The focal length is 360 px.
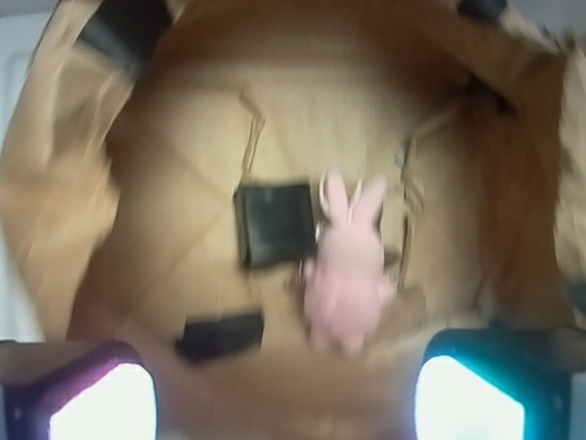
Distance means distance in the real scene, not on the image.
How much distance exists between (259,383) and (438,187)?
0.557 feet

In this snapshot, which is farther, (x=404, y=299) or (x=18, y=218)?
(x=404, y=299)

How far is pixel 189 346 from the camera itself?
0.667ft

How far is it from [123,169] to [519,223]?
247 millimetres

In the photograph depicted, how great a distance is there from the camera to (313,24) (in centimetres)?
21.3

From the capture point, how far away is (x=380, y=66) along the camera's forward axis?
0.771 feet

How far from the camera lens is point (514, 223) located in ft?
0.758

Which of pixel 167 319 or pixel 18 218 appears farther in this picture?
pixel 167 319

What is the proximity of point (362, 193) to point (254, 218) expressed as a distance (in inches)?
2.44

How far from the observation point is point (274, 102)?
0.746ft

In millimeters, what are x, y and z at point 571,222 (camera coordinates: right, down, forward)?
(118, 1, 149)

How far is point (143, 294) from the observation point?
0.683 feet

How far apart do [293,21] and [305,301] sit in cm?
16.2

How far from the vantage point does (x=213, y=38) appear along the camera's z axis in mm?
211

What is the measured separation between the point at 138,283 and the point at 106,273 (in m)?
0.019

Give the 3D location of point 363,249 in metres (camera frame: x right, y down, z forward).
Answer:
(0.038, 0.016, 0.193)

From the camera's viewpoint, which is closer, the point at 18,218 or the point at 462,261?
the point at 18,218

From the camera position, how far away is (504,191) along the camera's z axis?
23.7cm

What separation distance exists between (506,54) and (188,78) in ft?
0.553

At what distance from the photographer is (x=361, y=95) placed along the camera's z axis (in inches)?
9.32

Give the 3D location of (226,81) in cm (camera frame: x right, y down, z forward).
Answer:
(-4.1, -8.5, 22.1)
